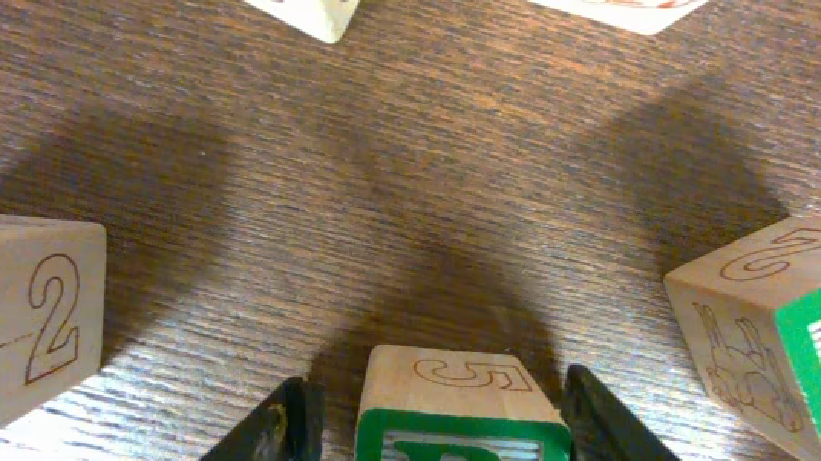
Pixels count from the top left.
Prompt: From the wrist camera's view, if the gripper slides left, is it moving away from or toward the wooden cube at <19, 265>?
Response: Toward.

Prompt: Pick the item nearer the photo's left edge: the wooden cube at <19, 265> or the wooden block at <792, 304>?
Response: The wooden cube.

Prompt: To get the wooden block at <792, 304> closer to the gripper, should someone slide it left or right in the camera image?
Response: Left.

